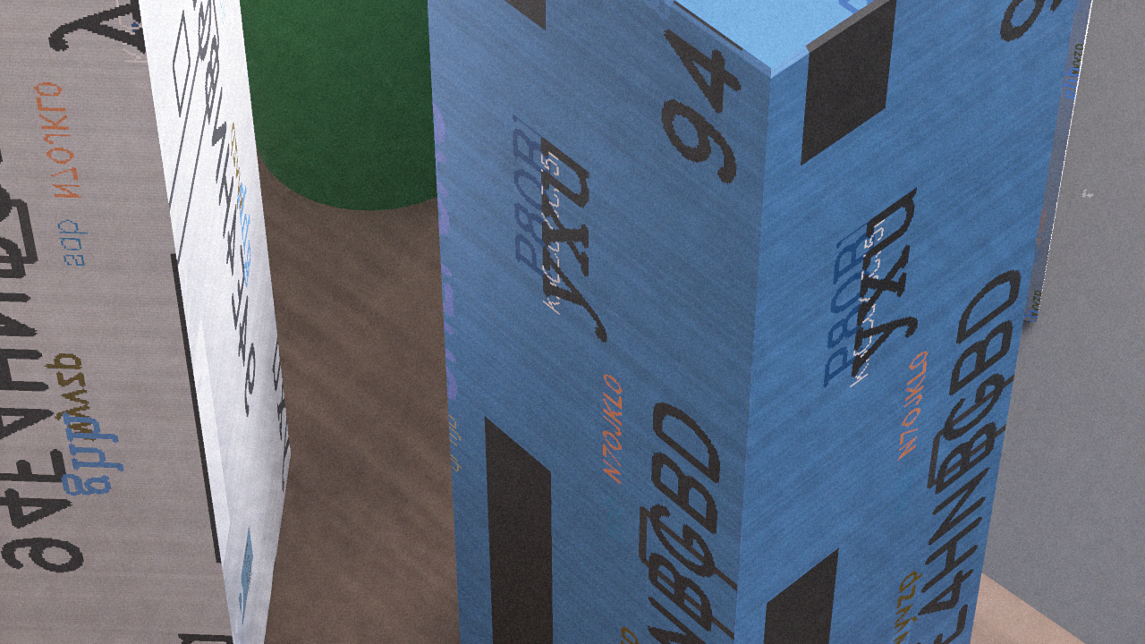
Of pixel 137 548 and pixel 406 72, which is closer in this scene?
pixel 137 548

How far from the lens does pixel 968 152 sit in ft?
1.46

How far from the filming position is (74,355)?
1.605ft

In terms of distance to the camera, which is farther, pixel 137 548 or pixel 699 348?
pixel 137 548

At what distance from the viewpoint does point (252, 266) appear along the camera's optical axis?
0.56 metres

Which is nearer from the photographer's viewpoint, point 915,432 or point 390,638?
point 915,432

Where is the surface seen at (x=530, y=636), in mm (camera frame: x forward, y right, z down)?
(546, -8, 58)

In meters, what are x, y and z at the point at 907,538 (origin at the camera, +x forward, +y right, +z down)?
(0.511, 0.058, 0.037)

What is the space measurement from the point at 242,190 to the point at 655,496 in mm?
110

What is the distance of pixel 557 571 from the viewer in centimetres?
52.2

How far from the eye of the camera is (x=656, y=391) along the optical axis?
0.46 meters

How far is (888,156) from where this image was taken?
16.79 inches

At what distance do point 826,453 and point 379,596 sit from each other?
0.513 ft

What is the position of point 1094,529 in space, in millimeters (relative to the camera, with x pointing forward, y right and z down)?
(612, 108, 43)

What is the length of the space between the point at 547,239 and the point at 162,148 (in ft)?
0.20

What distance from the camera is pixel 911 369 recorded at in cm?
47.3

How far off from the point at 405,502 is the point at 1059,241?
0.16 m

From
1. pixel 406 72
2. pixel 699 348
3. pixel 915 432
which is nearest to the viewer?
pixel 699 348

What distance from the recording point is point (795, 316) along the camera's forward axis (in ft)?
1.43

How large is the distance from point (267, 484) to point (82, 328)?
11.0 centimetres

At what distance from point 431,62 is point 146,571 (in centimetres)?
12.4

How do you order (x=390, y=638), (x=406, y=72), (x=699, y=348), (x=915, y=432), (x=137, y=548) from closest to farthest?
(x=699, y=348)
(x=915, y=432)
(x=137, y=548)
(x=390, y=638)
(x=406, y=72)

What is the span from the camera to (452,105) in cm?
46.2
